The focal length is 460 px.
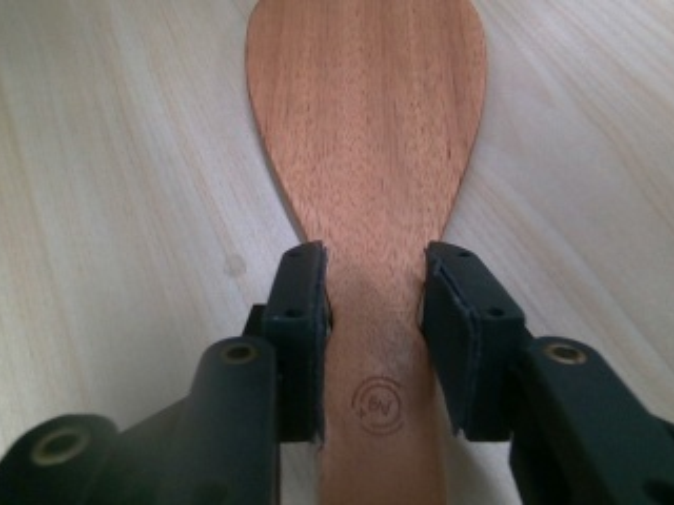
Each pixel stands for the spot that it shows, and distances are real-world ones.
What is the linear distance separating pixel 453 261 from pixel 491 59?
0.094m

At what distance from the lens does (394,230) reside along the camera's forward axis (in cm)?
10.1

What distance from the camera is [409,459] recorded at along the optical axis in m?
0.080

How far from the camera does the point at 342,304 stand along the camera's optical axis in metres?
0.095

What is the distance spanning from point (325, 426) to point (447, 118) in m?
0.081

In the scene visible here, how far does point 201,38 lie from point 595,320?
0.481 feet

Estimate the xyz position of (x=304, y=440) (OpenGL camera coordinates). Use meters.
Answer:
(-0.005, -0.032, -0.076)

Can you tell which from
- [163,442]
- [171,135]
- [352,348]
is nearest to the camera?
[163,442]

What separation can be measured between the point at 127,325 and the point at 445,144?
90mm

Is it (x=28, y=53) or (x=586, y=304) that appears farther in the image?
(x=28, y=53)

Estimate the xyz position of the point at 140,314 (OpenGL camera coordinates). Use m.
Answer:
(-0.048, -0.015, -0.111)

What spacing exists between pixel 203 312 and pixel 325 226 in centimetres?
3.8

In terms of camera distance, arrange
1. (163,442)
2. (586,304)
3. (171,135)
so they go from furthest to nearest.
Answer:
(171,135) > (586,304) > (163,442)

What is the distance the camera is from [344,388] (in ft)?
0.286

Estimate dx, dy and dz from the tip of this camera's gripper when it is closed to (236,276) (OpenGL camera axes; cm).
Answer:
(-3.4, 0.2, -0.3)

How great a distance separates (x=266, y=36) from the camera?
0.139 m

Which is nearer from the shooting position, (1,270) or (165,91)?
(1,270)

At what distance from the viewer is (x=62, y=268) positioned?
0.382 feet

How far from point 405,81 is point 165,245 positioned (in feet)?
0.258

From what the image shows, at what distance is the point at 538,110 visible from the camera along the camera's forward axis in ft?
0.457

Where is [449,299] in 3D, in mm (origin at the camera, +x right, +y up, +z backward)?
(19, -8, -79)

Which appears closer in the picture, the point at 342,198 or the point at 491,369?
the point at 491,369

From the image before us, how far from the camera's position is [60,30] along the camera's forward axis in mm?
155

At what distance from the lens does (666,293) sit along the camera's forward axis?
0.113 meters

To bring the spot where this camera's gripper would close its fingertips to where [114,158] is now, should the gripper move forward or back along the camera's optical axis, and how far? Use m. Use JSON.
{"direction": "forward", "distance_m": 0.019}

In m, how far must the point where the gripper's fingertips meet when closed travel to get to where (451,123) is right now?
0.047

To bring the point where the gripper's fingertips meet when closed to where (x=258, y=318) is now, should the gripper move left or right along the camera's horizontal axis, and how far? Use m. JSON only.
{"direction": "left", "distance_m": 0.023}
